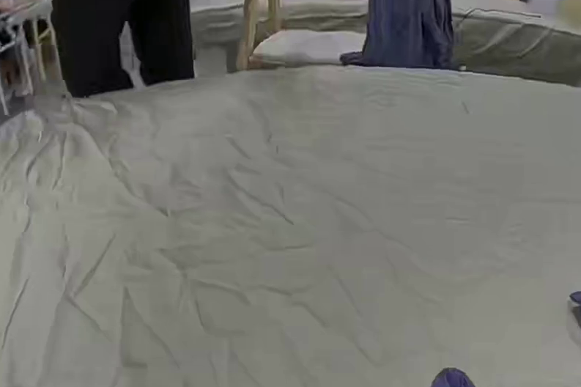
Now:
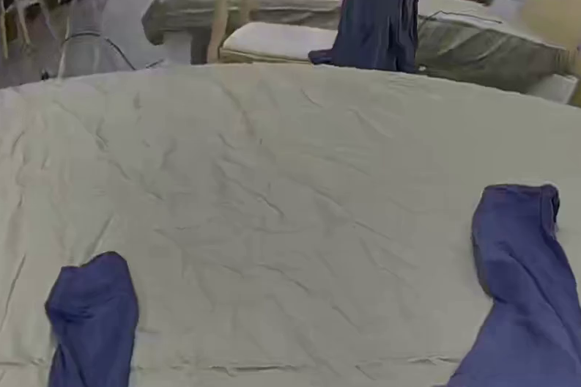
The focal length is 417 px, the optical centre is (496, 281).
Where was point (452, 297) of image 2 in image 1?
[489, 319]
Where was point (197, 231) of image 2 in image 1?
[200, 249]
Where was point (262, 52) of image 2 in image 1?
[291, 58]
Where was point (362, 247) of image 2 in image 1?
[383, 261]
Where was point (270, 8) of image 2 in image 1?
[301, 16]
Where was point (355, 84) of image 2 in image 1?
[385, 82]
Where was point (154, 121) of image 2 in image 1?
[169, 133]
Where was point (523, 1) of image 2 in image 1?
out of view
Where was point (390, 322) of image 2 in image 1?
[413, 351]
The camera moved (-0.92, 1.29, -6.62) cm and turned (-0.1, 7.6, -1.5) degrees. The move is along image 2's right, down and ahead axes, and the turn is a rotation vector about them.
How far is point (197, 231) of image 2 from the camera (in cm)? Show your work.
Match in image 1: (200, 249)
Lens distortion: too large to triangulate
Depth ≈ 34.3 cm
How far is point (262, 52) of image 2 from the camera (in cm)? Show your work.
Match in image 1: (291, 58)
Lens distortion: too large to triangulate
Depth ≈ 87.6 cm
